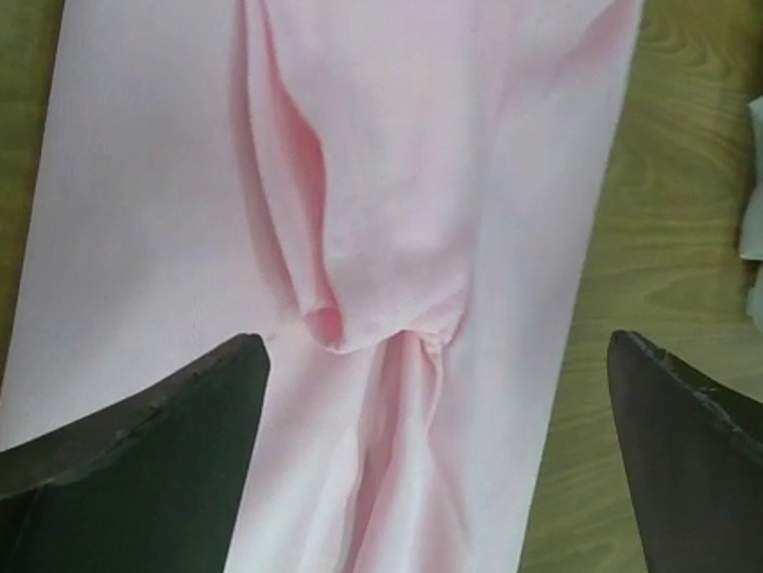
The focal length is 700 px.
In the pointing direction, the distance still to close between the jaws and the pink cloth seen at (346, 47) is 8.2 cm.
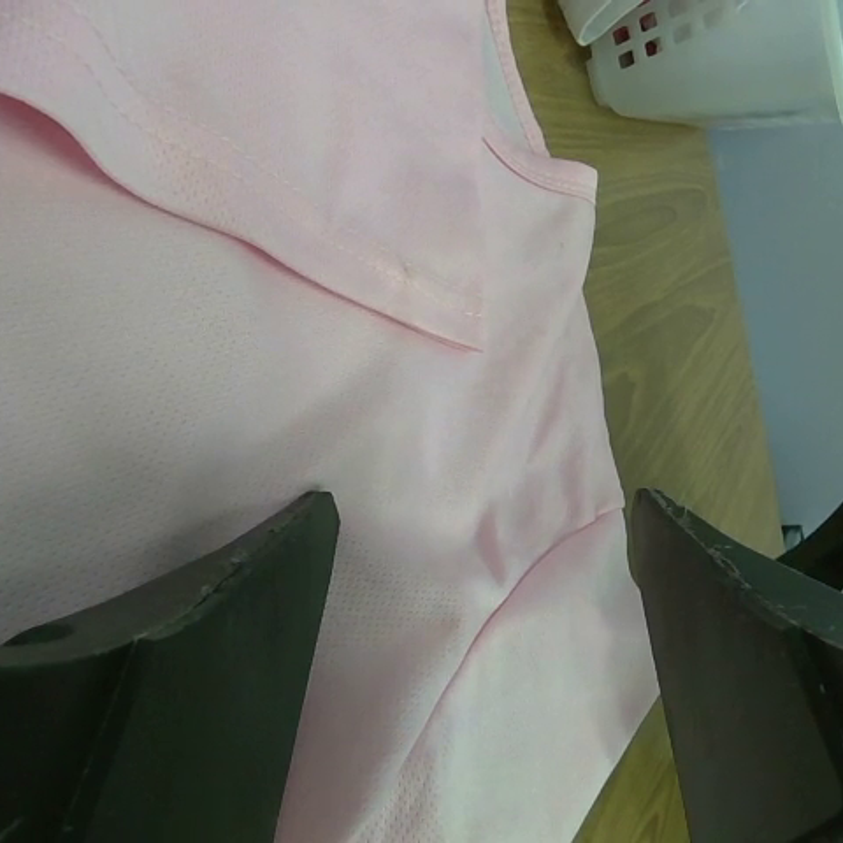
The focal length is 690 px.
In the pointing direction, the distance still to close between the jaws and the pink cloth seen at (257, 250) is 3.8 cm.
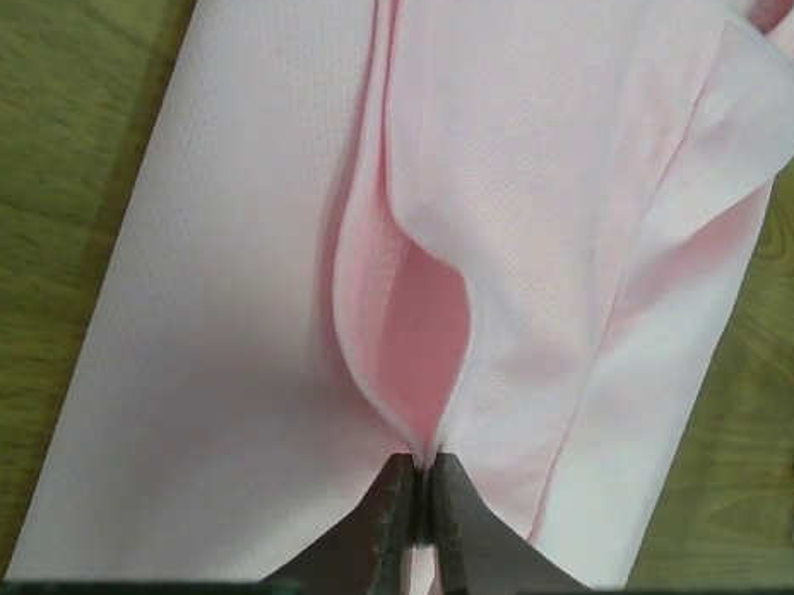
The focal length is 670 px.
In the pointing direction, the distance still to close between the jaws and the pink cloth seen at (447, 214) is 4.3 cm.
